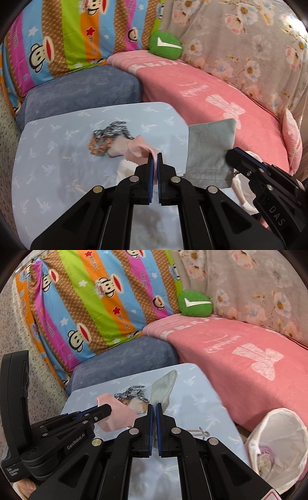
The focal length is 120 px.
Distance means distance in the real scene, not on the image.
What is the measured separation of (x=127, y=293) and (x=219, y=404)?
961 mm

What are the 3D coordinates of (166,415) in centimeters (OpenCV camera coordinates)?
(1.0, 3.2, 10.1)

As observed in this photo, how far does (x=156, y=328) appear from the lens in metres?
0.900

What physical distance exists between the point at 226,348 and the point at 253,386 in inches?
8.67

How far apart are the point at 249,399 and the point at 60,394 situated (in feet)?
3.823

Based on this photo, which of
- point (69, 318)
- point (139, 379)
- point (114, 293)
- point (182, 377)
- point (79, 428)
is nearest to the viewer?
point (79, 428)

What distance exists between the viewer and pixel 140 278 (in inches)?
28.07

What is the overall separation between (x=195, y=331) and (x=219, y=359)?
1.132ft

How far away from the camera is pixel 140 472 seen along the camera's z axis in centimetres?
21.1

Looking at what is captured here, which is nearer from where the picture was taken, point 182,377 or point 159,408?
point 159,408

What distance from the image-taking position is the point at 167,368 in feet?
1.689

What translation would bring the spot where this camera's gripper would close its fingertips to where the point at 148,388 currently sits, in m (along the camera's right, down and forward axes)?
(-0.025, -0.001, 0.307)

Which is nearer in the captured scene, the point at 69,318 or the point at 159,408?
the point at 159,408

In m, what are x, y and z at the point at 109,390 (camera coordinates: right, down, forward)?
(-0.192, 0.048, 0.485)

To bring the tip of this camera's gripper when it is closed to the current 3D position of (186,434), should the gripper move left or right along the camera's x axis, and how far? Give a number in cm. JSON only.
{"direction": "right", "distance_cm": 2.0}

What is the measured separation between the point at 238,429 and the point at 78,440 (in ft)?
1.861

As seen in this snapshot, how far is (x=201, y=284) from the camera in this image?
0.834m

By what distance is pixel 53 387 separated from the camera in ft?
2.223

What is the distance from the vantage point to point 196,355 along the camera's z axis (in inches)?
21.32

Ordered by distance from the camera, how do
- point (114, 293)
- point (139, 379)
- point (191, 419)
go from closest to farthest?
point (191, 419) < point (139, 379) < point (114, 293)

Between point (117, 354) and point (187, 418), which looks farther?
point (117, 354)

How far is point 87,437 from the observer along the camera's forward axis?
0.089 meters

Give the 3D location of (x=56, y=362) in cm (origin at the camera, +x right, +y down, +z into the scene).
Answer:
(-78.6, -13.4, 70.5)

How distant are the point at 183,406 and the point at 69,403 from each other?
548mm

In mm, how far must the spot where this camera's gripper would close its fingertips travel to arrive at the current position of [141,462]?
194

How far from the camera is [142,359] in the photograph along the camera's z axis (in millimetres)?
713

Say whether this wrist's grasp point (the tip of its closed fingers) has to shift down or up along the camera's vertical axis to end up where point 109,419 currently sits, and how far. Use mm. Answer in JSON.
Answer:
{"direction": "down", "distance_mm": 26}
